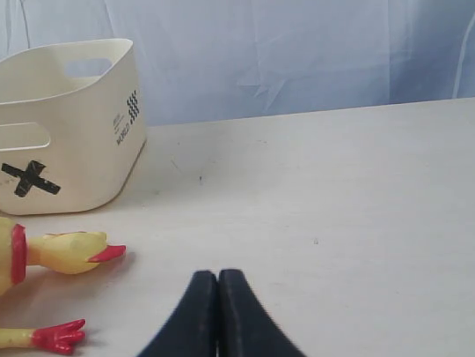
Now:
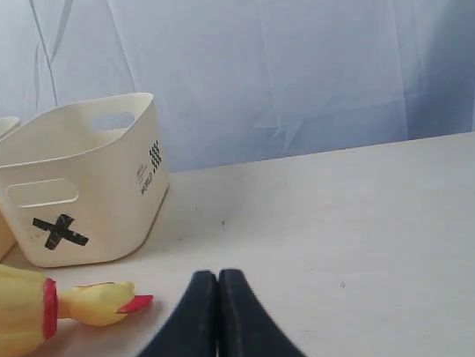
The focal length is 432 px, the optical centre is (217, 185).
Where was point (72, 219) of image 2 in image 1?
[43, 166]
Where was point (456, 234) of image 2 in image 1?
[430, 198]
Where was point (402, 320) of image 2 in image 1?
[371, 278]
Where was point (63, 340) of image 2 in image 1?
[32, 286]
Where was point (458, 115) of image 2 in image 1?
[441, 82]
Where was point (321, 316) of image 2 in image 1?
[293, 272]
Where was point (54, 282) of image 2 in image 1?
[23, 228]
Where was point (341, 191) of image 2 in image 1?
[320, 152]
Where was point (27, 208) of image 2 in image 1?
out of view
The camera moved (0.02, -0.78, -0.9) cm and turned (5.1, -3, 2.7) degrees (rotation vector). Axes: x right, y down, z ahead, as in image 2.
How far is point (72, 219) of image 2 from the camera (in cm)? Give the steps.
Same point in image 1: (43, 166)
Lens distortion: small
With the camera's turn undone = (43, 166) rotated by (-5.1, 3, -2.7) degrees = (69, 212)
Disparity in y = 212 - 219 = -7 px, too small to triangulate
Estimated depth ≈ 49.0 cm
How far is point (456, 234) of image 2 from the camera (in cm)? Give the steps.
Same point in image 1: (430, 198)
Lens distortion: small
With the camera's turn undone = (430, 198) rotated by (-5.1, 3, -2.7) degrees = (462, 227)
Disparity in y = 227 - 234 = -7 px, too small to triangulate
Estimated depth ≈ 44.9 cm
